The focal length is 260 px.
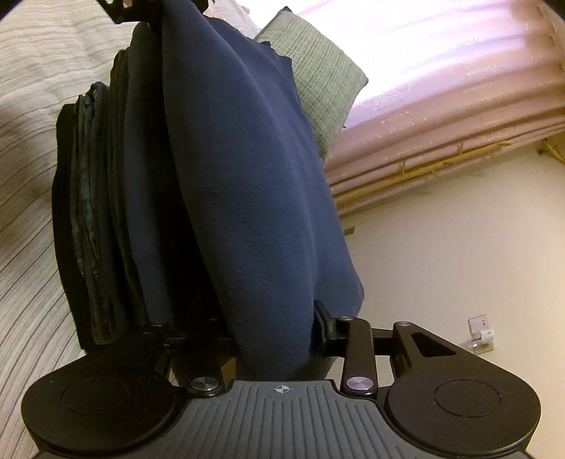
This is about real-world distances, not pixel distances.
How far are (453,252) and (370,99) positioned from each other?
1.033 m

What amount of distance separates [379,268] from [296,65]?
1.149 m

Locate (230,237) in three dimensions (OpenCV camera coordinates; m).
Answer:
(-0.018, -0.003, 0.102)

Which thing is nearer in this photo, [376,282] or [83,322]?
[83,322]

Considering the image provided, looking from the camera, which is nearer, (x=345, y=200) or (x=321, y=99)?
(x=321, y=99)

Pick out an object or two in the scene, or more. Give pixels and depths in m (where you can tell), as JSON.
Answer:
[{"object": "pale striped bedspread", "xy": [28, 105]}, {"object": "grey-green pillow", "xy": [317, 81], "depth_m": 0.617}, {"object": "garment", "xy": [247, 176]}, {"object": "socket", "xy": [480, 328], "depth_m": 0.801}]

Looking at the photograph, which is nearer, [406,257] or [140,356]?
[140,356]

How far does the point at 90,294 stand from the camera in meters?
0.211

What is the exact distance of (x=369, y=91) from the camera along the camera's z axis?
1385mm

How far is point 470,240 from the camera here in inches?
44.28

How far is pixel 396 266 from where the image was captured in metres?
1.340

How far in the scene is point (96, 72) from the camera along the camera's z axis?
0.915ft

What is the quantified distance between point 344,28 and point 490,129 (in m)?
1.022

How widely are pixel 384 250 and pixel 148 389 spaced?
1.581 metres

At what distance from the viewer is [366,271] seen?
1.455 m

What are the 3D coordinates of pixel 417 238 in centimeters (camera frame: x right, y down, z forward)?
(81.5, -4.3, 139.9)

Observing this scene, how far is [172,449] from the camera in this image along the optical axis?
0.120 feet

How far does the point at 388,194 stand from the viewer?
1.716 metres
